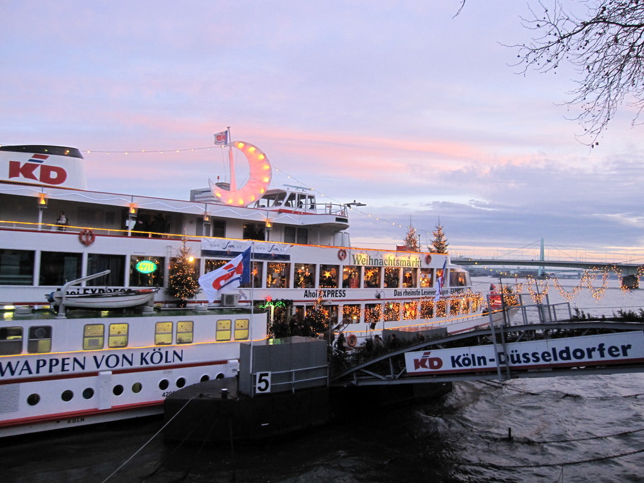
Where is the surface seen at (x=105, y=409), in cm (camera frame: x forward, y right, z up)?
(1512, -664, -517)

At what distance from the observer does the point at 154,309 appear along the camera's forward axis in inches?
713

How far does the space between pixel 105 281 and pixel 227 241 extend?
17.9 feet

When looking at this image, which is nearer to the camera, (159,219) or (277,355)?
(277,355)

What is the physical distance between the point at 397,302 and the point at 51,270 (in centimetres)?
1820

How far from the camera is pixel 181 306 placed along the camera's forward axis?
2034cm

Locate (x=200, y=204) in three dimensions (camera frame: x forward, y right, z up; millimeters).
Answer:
(23391, -5772, 1761)

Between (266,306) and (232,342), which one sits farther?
(266,306)

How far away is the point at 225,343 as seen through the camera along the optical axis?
17.8 m

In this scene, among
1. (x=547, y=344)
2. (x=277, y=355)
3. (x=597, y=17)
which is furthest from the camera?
(x=277, y=355)

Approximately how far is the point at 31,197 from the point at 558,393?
84.4 feet

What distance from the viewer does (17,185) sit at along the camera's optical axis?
19328mm

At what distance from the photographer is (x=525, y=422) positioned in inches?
751

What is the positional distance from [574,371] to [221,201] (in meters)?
18.8

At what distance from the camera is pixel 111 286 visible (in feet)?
63.6

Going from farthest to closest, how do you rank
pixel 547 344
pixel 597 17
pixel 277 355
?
1. pixel 277 355
2. pixel 547 344
3. pixel 597 17

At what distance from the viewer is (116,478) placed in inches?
491

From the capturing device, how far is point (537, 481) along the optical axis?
44.4 feet

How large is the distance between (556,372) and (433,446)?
16.4ft

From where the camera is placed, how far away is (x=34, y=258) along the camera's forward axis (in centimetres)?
1794

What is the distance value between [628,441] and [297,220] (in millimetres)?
17512

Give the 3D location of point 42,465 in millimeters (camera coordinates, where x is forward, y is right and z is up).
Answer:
(12891, -7315, -5881)

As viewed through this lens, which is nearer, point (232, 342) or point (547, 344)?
point (547, 344)
